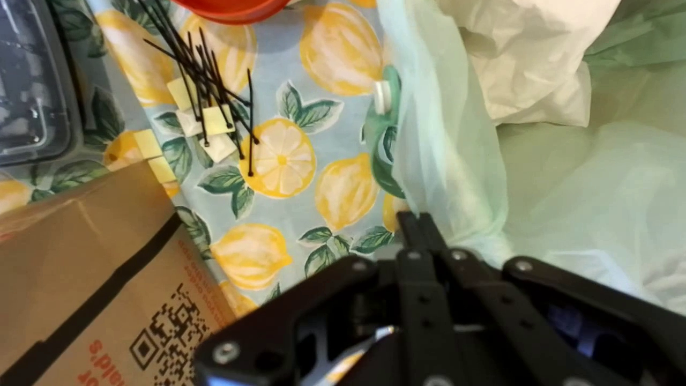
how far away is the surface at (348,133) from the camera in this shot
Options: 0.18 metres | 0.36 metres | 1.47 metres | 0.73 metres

0.36 metres

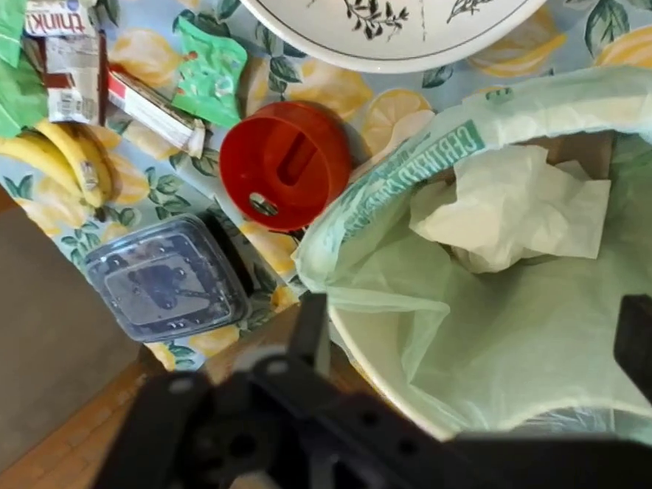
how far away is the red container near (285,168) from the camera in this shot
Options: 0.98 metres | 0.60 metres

0.60 metres

